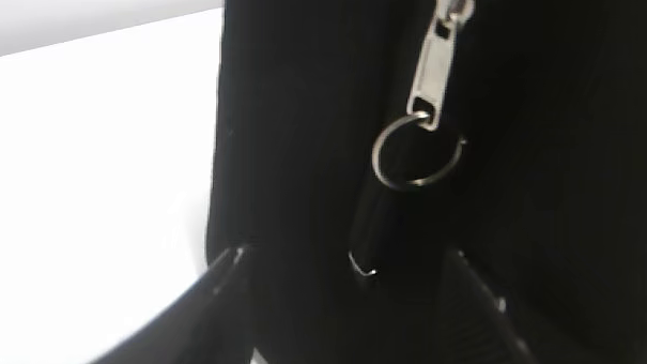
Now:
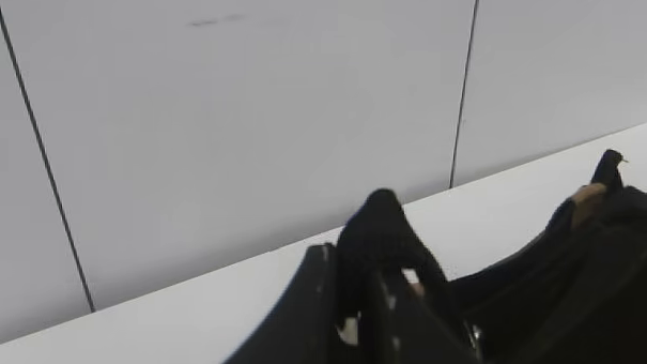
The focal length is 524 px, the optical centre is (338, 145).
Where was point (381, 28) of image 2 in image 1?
out of view
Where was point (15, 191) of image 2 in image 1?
out of view
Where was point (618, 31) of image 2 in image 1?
out of view
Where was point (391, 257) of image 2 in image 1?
on the gripper
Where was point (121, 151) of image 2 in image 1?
out of view
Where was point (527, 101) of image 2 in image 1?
out of view
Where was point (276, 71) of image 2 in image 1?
out of view
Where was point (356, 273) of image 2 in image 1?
on the gripper
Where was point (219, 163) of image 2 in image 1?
out of view
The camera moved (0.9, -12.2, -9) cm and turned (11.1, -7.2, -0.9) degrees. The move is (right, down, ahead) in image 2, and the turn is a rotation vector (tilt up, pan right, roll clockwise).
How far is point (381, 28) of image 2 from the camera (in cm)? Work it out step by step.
In image 1: out of view, so can't triangulate
Estimated depth ≈ 46.1 cm
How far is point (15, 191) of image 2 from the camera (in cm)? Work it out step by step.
In image 1: out of view, so can't triangulate
Estimated depth ≈ 38.0 cm
